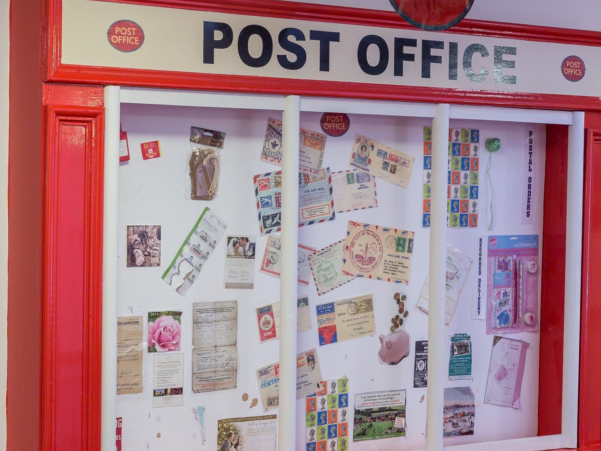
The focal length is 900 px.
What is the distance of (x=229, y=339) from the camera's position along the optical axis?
10.4 ft

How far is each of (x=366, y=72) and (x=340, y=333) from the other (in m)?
0.96

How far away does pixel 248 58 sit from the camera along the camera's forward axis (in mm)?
3025

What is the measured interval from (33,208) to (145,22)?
27.2 inches

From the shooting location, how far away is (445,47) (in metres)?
3.41

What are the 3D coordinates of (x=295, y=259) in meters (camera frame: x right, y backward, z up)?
(-0.02, -3.14, -0.12)

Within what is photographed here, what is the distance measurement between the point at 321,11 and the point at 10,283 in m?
1.40

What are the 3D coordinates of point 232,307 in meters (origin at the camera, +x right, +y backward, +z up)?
(-0.24, -3.17, -0.29)

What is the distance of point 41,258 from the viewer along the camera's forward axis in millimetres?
2728

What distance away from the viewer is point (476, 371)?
3.67 m

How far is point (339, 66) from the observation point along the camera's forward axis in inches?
126

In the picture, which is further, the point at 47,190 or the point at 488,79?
the point at 488,79

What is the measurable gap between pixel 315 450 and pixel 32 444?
3.45 feet

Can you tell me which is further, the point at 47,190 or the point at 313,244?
the point at 313,244

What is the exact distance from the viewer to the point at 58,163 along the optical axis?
2738 mm

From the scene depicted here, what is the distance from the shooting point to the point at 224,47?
2.98 m

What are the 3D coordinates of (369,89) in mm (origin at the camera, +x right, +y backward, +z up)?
(245, -3238, 488)

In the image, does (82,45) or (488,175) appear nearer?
(82,45)

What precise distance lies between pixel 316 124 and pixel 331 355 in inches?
33.7

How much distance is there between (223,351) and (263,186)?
0.60m

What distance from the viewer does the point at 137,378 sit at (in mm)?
3001
